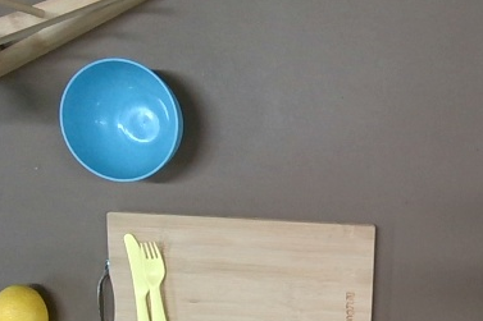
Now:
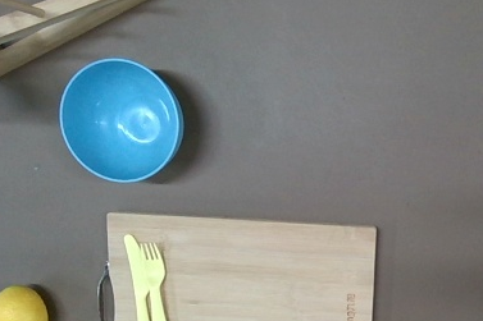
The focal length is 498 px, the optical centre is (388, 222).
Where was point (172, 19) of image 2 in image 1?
[171, 19]
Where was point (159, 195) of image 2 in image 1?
[158, 194]
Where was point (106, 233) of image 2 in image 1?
[107, 232]
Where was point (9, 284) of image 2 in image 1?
[10, 284]
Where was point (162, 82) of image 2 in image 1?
[161, 82]
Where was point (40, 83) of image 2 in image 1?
[40, 84]
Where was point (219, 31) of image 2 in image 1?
[218, 31]
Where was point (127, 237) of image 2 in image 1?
[127, 236]
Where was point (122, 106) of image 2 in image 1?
[121, 106]
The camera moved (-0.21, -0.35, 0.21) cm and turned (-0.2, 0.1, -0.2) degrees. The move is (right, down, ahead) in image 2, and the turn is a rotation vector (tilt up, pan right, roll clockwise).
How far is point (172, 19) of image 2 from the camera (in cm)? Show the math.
Same point in image 1: (171, 19)
Lens distortion: small
Corrected for the turn = (171, 19) rotated by (0.2, -0.1, 0.2) degrees = (170, 16)
Shift in y = 16 − 19 = -3 px, too small to triangulate
Depth by eye ≈ 57.5 cm
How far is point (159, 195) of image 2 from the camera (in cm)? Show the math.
Same point in image 1: (158, 194)
Lens distortion: small
Corrected for the turn = (158, 194) rotated by (0.2, -0.1, 0.2) degrees = (157, 191)
Shift in y = 191 − 195 = -4 px, too small to triangulate
Depth by eye ≈ 60.7 cm
